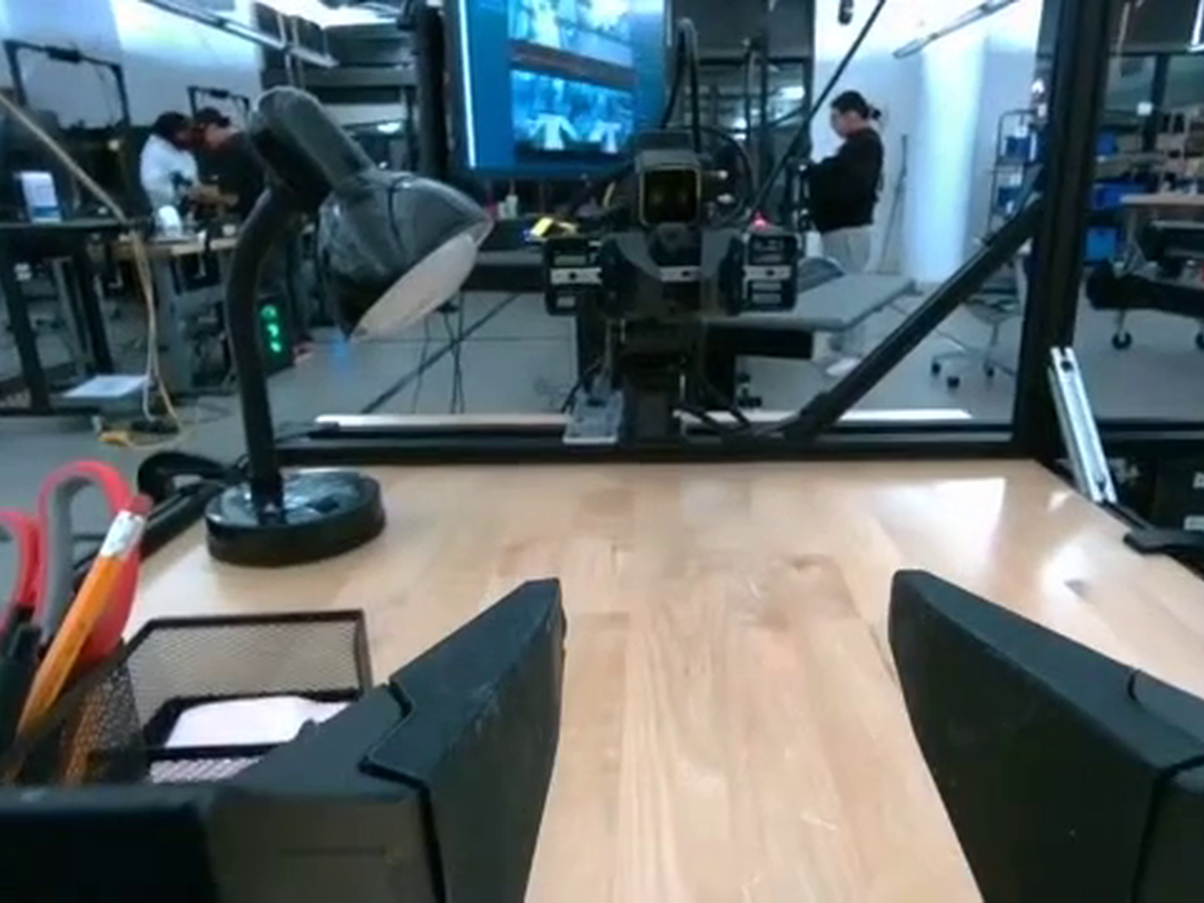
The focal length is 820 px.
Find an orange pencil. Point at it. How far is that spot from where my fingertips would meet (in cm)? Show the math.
Where the fingertips would meet: pixel (721, 602), depth: about 11.0 cm
Orange pencil: pixel (119, 548), depth: about 26.0 cm
Ahead = object depth - fingertip depth = 26.0 - 11.0 = 15.0 cm
Right of the fingertips: about -18.0 cm
Down from the fingertips: about 0.9 cm
Straight-line distance = sqrt(ahead^2 + right^2 + down^2) = sqrt(15.0^2 + (-18.0)^2 + 0.9^2) = 23.4 cm
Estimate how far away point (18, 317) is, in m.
3.81
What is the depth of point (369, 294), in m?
0.51
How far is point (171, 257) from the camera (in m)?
4.27
